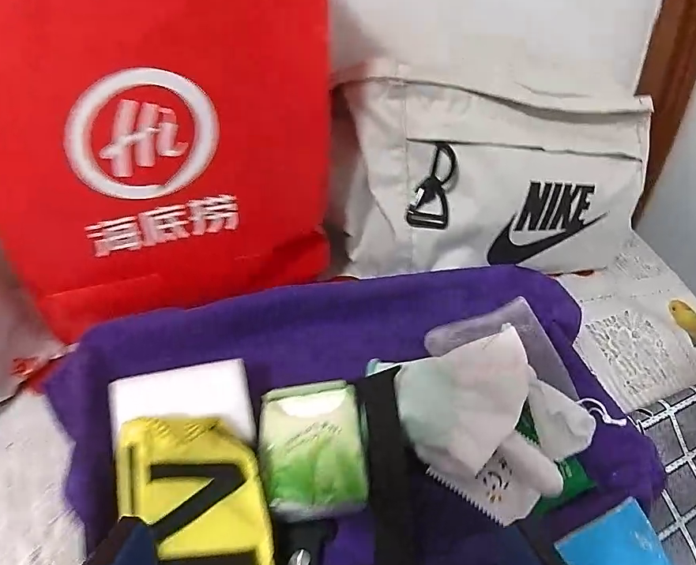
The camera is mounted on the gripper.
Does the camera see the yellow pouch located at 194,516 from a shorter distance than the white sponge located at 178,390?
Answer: Yes.
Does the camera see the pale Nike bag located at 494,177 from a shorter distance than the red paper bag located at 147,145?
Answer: No.
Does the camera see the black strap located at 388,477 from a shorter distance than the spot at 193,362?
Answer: Yes.
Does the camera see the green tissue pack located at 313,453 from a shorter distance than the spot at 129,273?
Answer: Yes.
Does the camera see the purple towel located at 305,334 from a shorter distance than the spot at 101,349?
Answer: No.
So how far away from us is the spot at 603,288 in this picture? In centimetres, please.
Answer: 44.1
